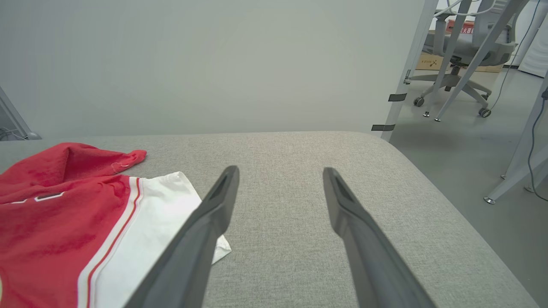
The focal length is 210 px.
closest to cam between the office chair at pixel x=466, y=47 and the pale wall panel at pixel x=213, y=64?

The pale wall panel is nearer.

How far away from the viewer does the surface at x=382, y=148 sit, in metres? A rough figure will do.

Maybe 0.41 m.

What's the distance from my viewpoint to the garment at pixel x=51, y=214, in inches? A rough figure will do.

Roughly 8 in from the viewpoint.

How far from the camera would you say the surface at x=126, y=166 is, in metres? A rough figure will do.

Maybe 0.32 m.

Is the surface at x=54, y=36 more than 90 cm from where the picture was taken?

Nope.

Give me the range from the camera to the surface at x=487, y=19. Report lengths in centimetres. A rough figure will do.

The surface at x=487, y=19 sits about 102 cm away.

